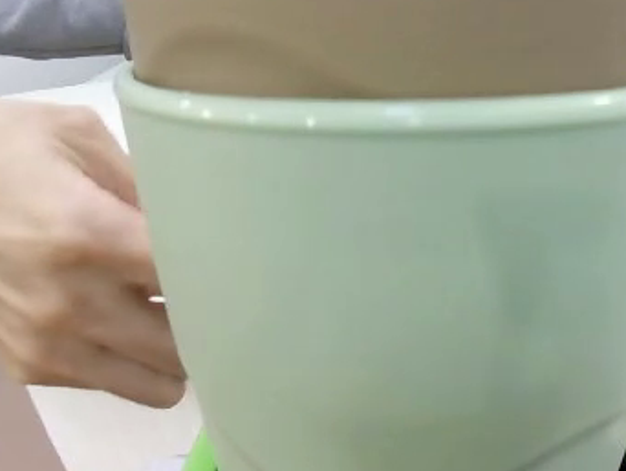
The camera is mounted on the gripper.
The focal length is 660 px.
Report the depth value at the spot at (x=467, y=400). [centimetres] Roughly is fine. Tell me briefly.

The depth of the spot at (x=467, y=400) is 7 centimetres.

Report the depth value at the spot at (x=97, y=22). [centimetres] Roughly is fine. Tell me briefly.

The depth of the spot at (x=97, y=22) is 59 centimetres.

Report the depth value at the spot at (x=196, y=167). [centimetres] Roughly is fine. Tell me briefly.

The depth of the spot at (x=196, y=167) is 6 centimetres.

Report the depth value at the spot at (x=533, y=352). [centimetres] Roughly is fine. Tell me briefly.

The depth of the spot at (x=533, y=352) is 7 centimetres.

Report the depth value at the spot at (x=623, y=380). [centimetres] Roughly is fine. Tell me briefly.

The depth of the spot at (x=623, y=380) is 7 centimetres.

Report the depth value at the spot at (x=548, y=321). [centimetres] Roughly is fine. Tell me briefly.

The depth of the spot at (x=548, y=321) is 6 centimetres.

